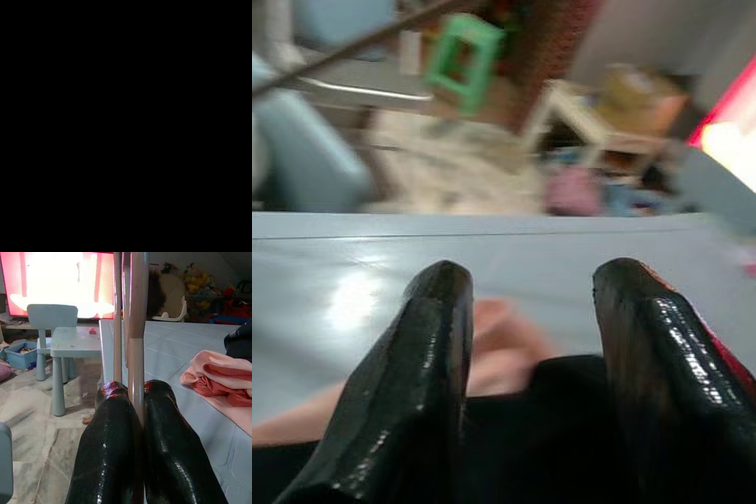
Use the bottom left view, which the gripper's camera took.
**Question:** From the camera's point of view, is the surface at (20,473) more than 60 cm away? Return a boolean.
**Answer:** true

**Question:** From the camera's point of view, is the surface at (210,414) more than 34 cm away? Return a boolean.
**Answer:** false

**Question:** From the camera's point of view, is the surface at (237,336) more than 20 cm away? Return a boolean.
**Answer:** true

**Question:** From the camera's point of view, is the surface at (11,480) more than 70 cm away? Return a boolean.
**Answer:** false

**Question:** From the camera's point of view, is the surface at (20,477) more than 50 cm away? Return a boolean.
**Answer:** true

